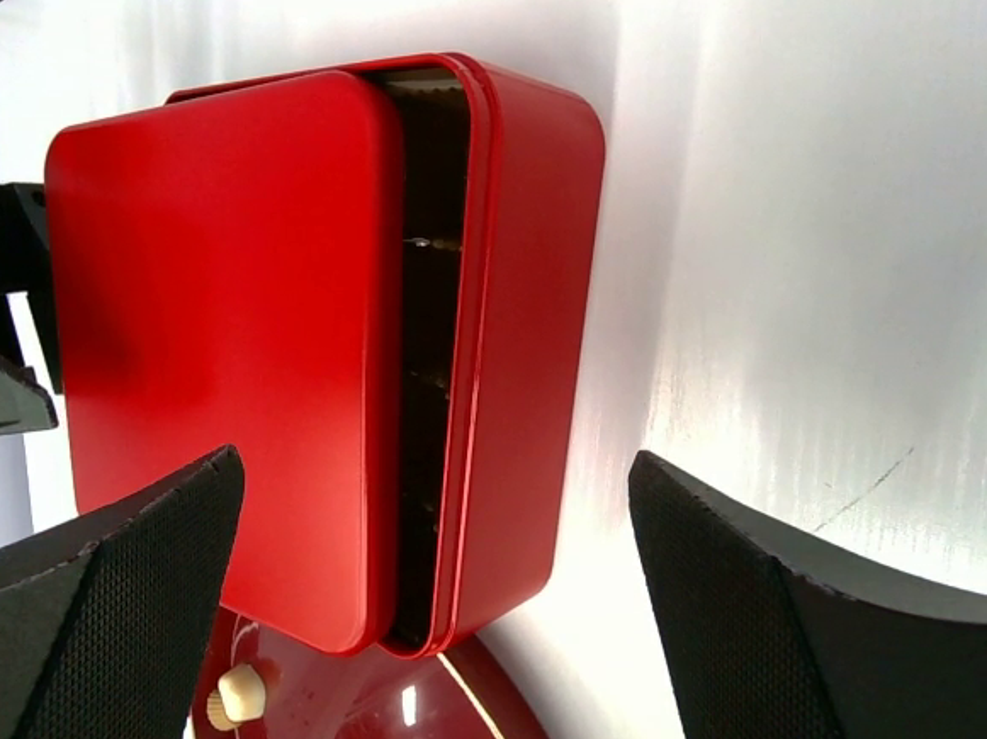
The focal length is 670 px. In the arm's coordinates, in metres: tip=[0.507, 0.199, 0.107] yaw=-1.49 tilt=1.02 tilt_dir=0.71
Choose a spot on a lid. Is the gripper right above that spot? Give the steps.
Lid: at (226, 226)
Spot straight below the gripper: (626, 423)
Offset right in the image ≈ -0.103 m
Offset up in the image ≈ 0.063 m
Image right, in the arm's axes = (cos(yaw), sin(yaw)) = (cos(-1.49), sin(-1.49)) = (0.081, -0.997)
Image up, in the arm's axes = (-sin(yaw), cos(yaw)) = (0.997, 0.081)
Move = offset right × image right + offset up × image up = -0.103 × (0.081, -0.997) + 0.063 × (0.997, 0.081) = (0.054, 0.108) m
Goal = tip + move = (0.507, 0.199) + (0.054, 0.108) = (0.561, 0.307) m
Length of the move = √(0.054² + 0.108²) = 0.121 m
Lined up (within 0.02 m)? 0.121 ≥ 0.02, so no
